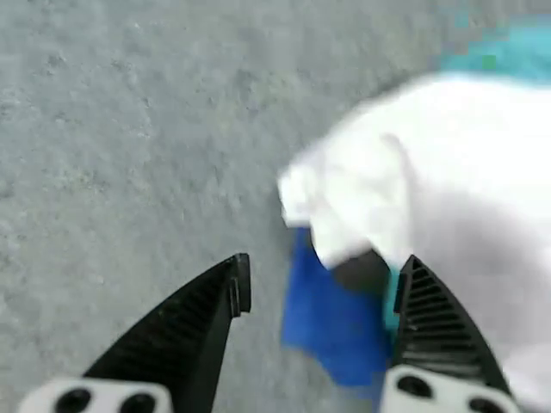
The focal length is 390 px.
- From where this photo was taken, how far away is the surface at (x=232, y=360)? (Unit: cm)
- 26.1cm
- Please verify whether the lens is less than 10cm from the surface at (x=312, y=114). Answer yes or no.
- no
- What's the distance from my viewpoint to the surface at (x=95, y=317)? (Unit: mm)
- 262mm
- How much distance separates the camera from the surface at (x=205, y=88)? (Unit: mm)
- 254mm
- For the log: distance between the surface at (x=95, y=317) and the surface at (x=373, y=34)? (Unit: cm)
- 26.0cm
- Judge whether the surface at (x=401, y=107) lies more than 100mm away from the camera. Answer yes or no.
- yes
